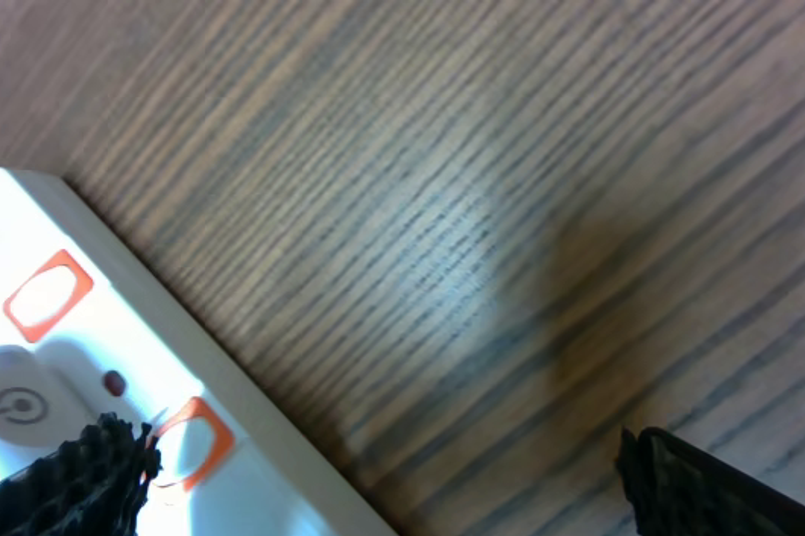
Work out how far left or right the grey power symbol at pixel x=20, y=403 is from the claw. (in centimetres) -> left by 7.5 cm
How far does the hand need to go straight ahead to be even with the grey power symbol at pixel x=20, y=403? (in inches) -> 0.2 in
